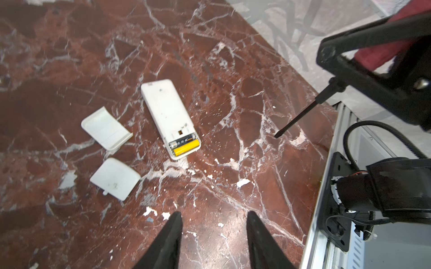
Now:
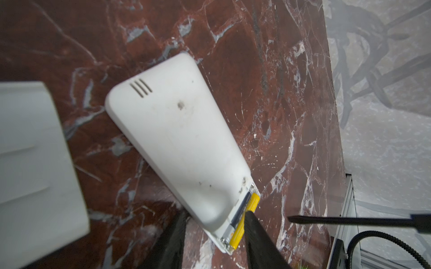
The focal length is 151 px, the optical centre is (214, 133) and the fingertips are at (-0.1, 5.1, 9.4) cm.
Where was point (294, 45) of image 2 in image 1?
[213, 48]
